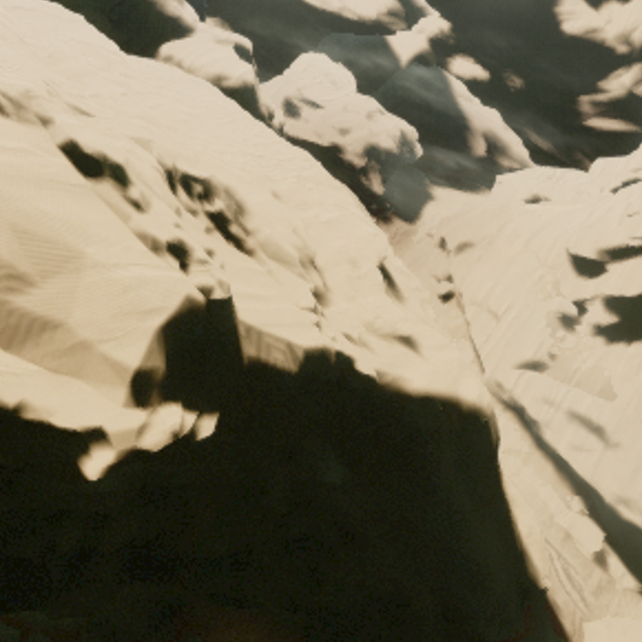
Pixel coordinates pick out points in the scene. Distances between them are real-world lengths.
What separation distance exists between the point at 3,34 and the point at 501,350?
108 feet

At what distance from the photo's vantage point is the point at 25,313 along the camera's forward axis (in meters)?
12.3

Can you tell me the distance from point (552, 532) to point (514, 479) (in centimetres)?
331

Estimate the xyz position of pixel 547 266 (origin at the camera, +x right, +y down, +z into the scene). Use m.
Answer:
(15.50, -3.94, 48.15)

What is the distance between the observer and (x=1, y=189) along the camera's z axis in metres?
13.1

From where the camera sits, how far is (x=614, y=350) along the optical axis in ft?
136

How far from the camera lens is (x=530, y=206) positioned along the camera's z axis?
56.6 m

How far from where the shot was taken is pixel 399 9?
7412 centimetres

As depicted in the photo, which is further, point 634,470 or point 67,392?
point 634,470

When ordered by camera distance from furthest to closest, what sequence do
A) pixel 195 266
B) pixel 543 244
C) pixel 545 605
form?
pixel 543 244 → pixel 545 605 → pixel 195 266

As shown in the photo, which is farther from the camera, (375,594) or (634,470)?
(634,470)

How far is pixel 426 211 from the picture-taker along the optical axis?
206 ft

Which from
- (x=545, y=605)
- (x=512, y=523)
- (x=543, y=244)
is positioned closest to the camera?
(x=512, y=523)

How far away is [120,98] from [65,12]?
1062 centimetres

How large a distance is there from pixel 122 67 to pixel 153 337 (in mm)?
19699

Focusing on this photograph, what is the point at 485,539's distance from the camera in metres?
24.5

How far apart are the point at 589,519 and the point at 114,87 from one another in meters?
30.8

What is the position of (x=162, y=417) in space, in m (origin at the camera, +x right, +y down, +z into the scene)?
(-2.88, 1.66, 13.21)

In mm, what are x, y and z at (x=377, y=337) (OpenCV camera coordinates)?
(1813, 403, 22944)

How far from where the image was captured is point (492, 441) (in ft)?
86.1

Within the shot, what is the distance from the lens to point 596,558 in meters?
36.1

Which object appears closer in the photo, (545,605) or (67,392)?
(67,392)

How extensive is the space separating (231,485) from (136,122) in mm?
10152
